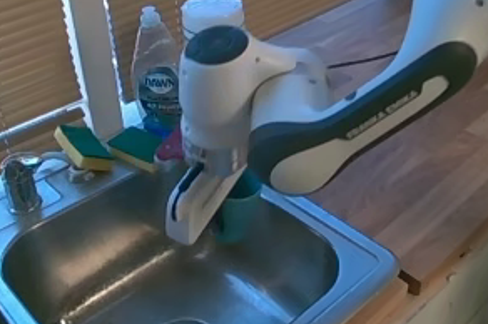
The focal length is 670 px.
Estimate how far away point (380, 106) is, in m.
0.68
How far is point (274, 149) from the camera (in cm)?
69.9
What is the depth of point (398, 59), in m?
0.68
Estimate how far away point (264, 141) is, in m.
0.70
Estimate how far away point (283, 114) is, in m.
0.72
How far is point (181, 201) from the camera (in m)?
0.81
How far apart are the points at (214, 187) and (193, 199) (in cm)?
6.0
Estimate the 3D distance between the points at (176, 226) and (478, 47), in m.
0.41
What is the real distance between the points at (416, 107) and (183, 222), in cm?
32.1
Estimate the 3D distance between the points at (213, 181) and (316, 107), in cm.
18.6
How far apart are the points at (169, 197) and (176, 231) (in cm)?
4.7
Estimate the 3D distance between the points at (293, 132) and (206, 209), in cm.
22.1
